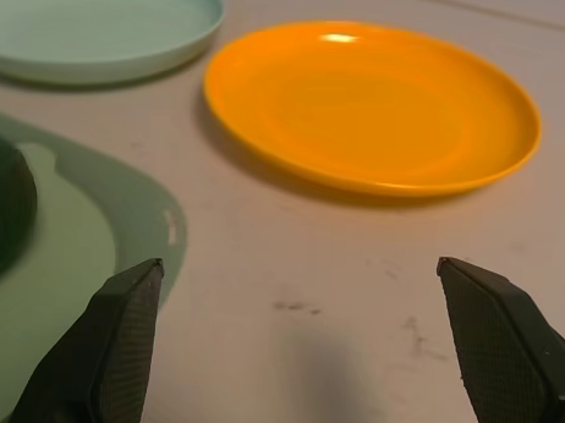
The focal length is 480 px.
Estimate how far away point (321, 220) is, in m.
0.254
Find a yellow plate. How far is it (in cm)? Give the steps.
Location: (361, 106)
Edge pixels: (206, 85), (540, 133)
Size in the image = √((540 − 206)² + (133 − 85)²) = 337 px
Actual size ≈ 19.8 cm
Distance = focal length × actual size / size in the image = 480 × 19.8 / 337 = 28.2 cm
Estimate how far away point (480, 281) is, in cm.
10.6
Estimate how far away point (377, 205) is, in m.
0.263
